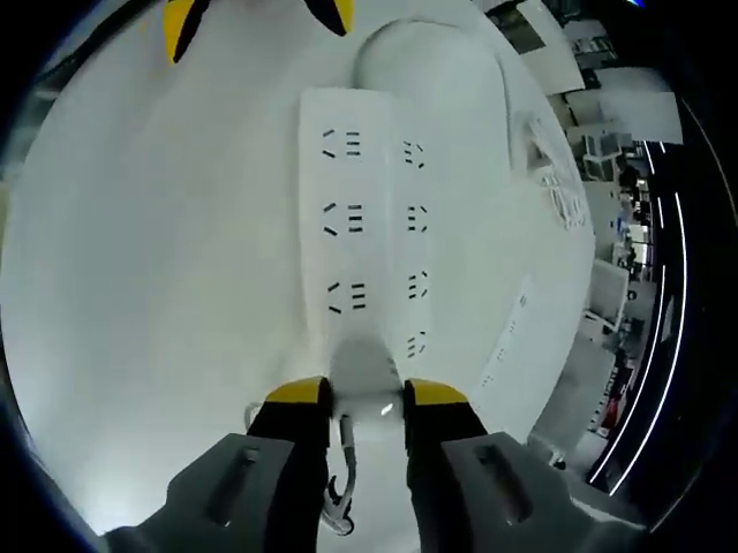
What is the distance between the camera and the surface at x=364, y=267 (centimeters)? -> 14.5 centimeters
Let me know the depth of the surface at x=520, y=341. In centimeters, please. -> 33.1 centimeters
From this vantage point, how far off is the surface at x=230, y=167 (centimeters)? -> 12.6 centimeters
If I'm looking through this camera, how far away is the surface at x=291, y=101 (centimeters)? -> 13.4 centimeters
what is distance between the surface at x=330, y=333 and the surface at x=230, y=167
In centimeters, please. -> 12.3 centimeters
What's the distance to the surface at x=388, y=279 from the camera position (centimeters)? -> 15.3 centimeters
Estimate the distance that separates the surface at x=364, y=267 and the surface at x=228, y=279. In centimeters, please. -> 8.7 centimeters
